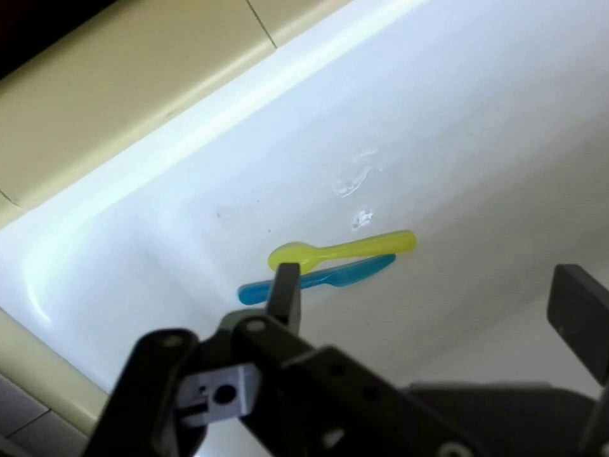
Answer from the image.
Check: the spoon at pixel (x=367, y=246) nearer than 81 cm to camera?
Yes.
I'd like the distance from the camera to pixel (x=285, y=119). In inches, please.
Approximately 16.8 in.
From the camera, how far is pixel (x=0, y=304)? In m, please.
I'd say 0.294 m.
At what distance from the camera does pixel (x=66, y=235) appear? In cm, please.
Somewhere near 30.7 cm.
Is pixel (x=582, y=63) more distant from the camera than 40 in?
No.
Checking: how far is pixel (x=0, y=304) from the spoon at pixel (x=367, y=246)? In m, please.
It comes to 0.321 m.
